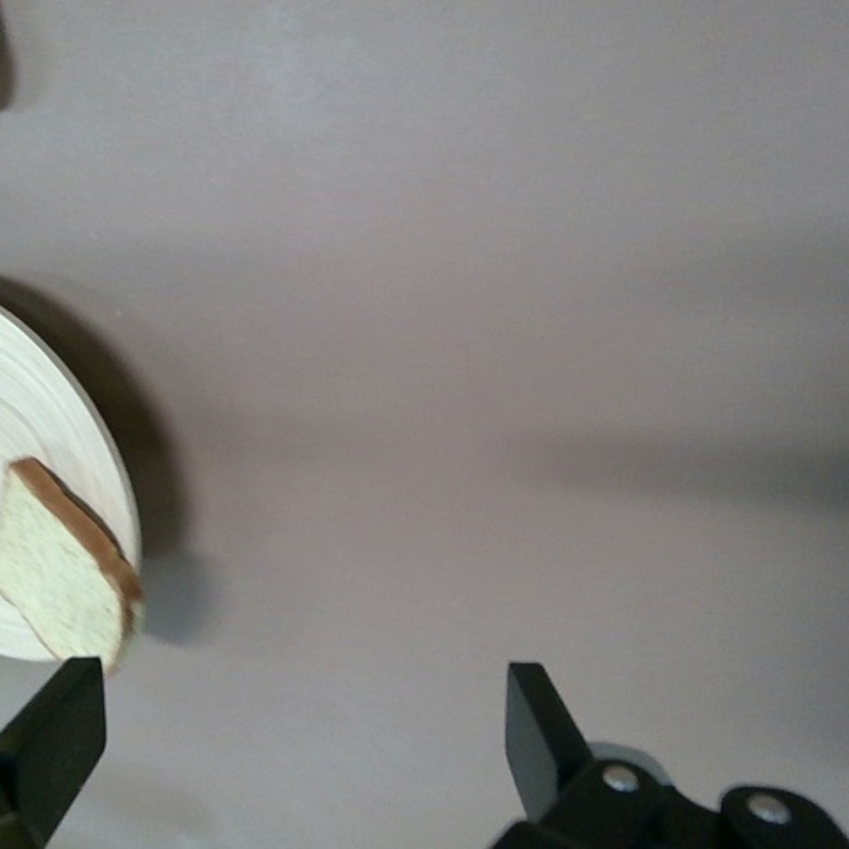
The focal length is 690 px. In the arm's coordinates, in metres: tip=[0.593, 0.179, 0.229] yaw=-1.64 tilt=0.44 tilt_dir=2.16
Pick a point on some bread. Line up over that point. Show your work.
Bread: at (61, 582)
Spot straight below the gripper: (481, 386)
Gap right in the picture ≈ -0.264 m
Gap up in the picture ≈ -0.150 m
Picture right, in the arm's axes = (cos(yaw), sin(yaw)) = (cos(-1.64), sin(-1.64)) = (-0.069, -0.998)
Picture up, in the arm's axes = (-sin(yaw), cos(yaw)) = (0.998, -0.069)
Move = gap right × picture right + gap up × picture up = -0.264 × (-0.069, -0.998) + (-0.150) × (0.998, -0.069) = (-0.131, 0.274) m
New position = tip + move = (0.593, 0.179) + (-0.131, 0.274) = (0.462, 0.453) m
Length of the move = √((-0.131)² + 0.274²) = 0.304 m
Lined up before the move (within 0.02 m)? 0.304 ≥ 0.02, so no
